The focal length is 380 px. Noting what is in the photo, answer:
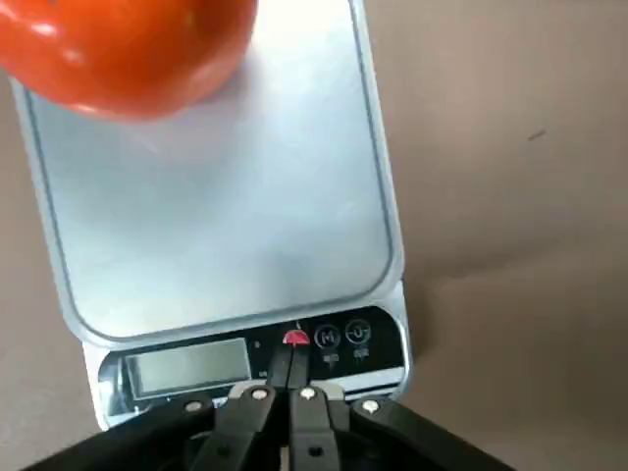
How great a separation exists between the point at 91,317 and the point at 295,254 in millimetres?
88

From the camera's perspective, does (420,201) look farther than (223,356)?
Yes

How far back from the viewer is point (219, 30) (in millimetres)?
113

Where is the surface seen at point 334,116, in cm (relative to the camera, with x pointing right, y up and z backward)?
(0.8, 5.2, -15.9)

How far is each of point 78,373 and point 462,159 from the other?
0.23 metres

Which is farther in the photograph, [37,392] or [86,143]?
[37,392]

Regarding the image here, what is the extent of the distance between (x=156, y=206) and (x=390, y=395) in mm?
137

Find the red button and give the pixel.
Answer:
[293,338]

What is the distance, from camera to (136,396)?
17.4 centimetres

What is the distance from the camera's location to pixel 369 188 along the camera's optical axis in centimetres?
16.1

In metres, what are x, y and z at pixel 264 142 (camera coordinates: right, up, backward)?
(-0.021, 0.041, -0.159)

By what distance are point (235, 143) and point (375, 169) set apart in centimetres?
5.9

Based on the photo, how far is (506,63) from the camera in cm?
20.1

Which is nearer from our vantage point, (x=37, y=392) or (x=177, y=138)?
(x=177, y=138)

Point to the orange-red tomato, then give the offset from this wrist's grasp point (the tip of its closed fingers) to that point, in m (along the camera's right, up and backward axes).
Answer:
(129,48), offset (-0.042, 0.102, 0.055)

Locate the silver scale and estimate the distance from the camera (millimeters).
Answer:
[212, 210], 158 millimeters

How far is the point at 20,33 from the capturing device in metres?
0.09

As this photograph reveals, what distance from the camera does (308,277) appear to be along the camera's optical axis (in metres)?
0.16

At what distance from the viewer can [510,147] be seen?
20.3cm

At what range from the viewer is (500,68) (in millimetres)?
201
